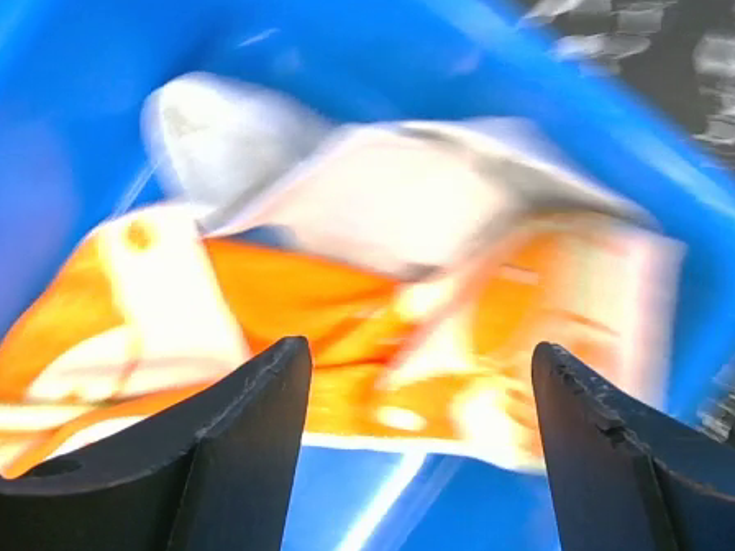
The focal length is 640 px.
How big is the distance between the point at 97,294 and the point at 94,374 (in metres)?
0.04

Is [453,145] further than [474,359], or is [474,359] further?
[474,359]

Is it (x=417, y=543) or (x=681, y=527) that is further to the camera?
(x=417, y=543)

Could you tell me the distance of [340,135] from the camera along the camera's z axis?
271mm

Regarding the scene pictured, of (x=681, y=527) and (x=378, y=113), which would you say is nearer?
(x=681, y=527)

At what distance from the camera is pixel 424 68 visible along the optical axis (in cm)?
28.8

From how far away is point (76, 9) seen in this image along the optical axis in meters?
0.27

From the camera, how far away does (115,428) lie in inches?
14.07

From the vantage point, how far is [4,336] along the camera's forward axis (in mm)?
371

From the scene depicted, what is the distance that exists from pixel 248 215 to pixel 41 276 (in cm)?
12.4

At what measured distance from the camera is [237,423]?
3.87 inches

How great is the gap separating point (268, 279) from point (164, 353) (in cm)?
7.1

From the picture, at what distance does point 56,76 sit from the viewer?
281mm

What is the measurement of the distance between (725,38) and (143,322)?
38.2 cm

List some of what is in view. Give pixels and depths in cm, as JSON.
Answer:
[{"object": "whitish cloth", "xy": [232, 125], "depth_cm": 33.5}]

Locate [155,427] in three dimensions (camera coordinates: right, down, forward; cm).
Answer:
(-3.0, 2.2, 9.5)

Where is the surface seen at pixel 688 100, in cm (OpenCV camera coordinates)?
(19.4, -10.6, 36.9)

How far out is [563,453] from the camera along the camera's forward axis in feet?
0.39
